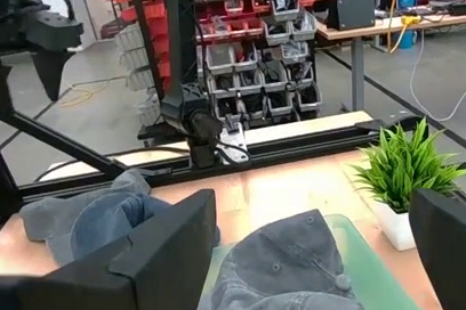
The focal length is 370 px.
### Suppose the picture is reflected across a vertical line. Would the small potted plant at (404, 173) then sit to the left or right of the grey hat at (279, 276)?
Left

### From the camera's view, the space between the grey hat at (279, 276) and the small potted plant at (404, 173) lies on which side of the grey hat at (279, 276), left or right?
Right

